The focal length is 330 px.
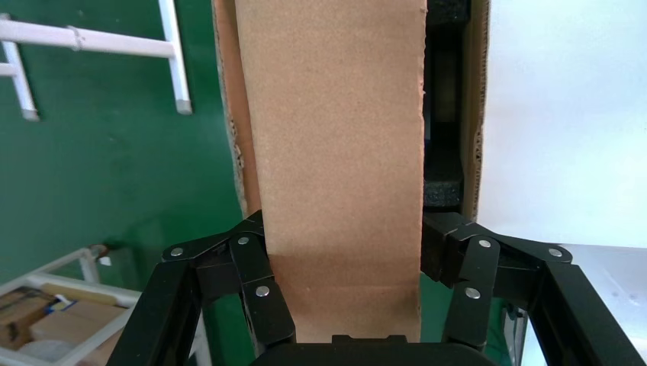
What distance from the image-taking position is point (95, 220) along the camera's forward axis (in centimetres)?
190.4

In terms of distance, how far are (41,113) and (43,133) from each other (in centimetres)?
11.3

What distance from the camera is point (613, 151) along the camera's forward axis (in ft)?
1.454

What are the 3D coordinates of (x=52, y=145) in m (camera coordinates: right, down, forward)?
(-1.489, -0.228, 1.798)

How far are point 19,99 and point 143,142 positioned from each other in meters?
0.804

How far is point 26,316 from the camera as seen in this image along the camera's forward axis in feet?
4.161

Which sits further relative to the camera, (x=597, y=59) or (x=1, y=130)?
(x=1, y=130)

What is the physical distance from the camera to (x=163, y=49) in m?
1.300

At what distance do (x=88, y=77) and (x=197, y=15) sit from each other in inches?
27.57

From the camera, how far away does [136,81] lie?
1483 mm

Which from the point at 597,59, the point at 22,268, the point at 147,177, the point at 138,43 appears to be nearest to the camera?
the point at 597,59

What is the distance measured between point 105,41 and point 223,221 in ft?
2.859

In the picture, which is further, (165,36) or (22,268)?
(22,268)

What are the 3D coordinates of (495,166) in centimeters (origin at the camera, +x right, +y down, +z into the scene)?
(25.7, -3.1, 49.6)

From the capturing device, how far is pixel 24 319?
4.146 ft

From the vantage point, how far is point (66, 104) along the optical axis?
1664 millimetres

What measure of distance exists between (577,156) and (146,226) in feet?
6.204

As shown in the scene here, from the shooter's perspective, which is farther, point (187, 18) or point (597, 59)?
point (187, 18)

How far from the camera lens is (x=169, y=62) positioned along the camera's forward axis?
4.516 ft

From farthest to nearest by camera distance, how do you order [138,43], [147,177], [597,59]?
[147,177] → [138,43] → [597,59]

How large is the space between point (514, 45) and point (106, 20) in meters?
1.638

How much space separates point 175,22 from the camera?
4.333ft

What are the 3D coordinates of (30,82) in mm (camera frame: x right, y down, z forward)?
(-1505, -535, 1687)
